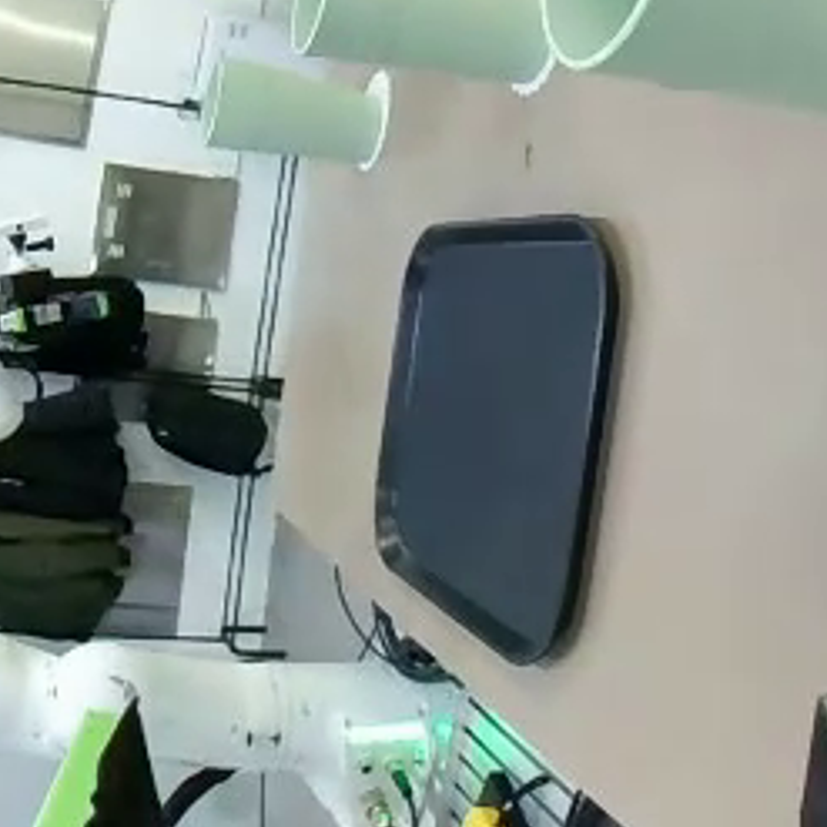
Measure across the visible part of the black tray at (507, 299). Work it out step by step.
Physical span ≈ 26.5 cm
Edge pixels: (468, 632), (520, 220)
Span in pixels = √((520 − 468)² + (632 − 220)²) = 415 px
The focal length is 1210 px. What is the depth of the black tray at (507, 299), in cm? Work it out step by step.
Distance from the camera = focal length × physical span ÷ span in pixels = 1210 × 26.5 ÷ 415 = 77.3 cm
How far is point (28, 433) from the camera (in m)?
4.01
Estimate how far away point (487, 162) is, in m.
0.85
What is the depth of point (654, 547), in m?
0.59
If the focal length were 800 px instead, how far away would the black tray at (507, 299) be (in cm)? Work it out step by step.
Distance from the camera = focal length × physical span ÷ span in pixels = 800 × 26.5 ÷ 415 = 51.1 cm
